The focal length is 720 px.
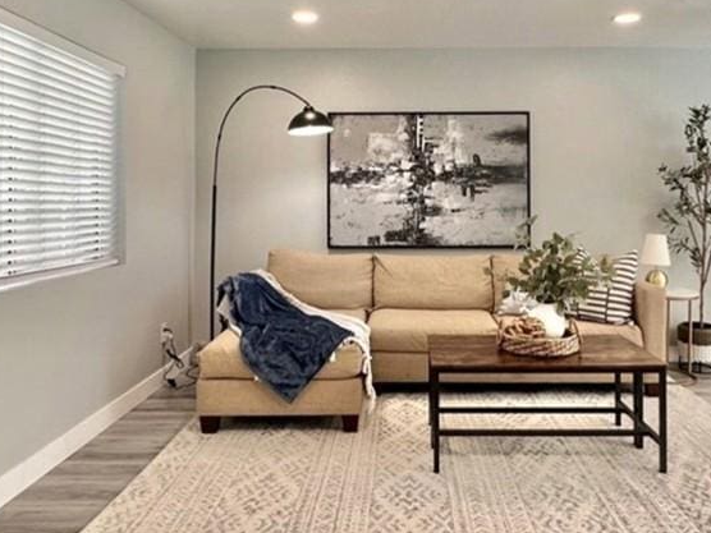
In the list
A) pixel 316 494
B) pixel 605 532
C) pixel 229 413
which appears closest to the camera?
pixel 605 532

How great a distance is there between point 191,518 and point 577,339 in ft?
6.34

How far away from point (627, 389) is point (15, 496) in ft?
11.1

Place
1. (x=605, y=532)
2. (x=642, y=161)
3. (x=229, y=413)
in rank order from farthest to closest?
(x=642, y=161) > (x=229, y=413) > (x=605, y=532)

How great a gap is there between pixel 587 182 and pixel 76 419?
393 centimetres

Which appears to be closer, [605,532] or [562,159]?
[605,532]

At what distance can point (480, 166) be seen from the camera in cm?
555

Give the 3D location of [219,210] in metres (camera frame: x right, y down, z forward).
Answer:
(-1.05, -0.44, 5.85)

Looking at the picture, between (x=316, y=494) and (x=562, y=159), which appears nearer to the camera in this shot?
(x=316, y=494)

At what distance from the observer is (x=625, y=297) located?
15.4 ft

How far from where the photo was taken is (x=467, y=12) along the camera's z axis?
4.43m

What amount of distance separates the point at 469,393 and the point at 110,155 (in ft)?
8.64

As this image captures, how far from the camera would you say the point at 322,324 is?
4021 millimetres

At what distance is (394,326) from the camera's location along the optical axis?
4.64m

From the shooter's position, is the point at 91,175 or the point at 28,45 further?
the point at 91,175

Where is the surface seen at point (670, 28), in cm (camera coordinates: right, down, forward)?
(216, -163, 478)

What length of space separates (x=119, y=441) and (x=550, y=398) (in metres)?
2.51

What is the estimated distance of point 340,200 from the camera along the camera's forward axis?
5.69 metres

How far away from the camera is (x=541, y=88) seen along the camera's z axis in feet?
18.1

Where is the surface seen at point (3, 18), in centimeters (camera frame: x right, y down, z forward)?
(-144, -102, 318)

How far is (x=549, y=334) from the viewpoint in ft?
11.2

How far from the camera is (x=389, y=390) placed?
190 inches

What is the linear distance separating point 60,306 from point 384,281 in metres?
2.30
